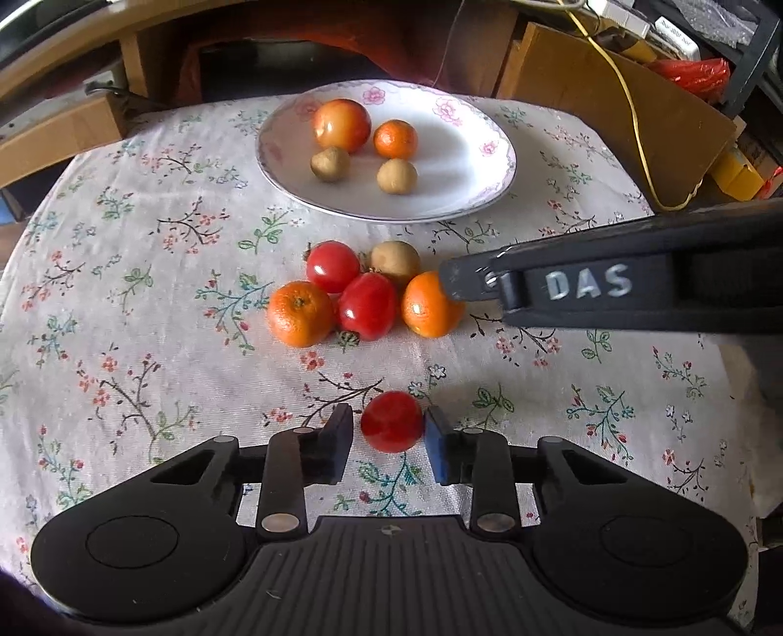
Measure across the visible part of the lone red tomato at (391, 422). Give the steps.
Physical span ~ 2.6 cm
Edges: (384, 392), (399, 452)
Span in pixels = sqrt((399 - 384)**2 + (452 - 392)**2) = 62 px
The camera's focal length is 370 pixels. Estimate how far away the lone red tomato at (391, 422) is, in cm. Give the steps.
Distance = focal length * physical span / span in pixels = 370 * 2.6 / 62 = 15.5 cm
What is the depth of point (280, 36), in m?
0.29
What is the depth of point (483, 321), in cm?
20.6
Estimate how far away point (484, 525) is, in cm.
6.0
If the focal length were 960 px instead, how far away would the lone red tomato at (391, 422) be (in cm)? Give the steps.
Distance = focal length * physical span / span in pixels = 960 * 2.6 / 62 = 40.3 cm
